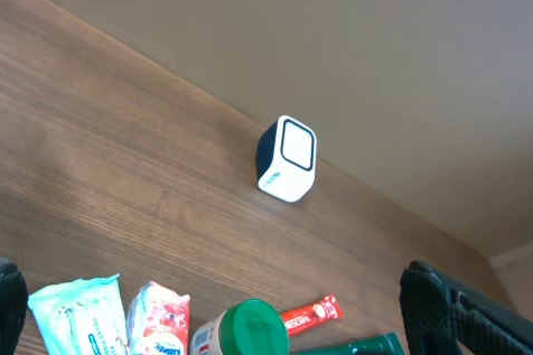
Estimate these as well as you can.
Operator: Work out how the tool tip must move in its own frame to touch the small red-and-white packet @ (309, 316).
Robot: Right 0.126 metres, down 0.331 metres, forward 0.265 metres.
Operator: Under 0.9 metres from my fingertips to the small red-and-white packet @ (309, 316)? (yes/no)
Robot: Yes.
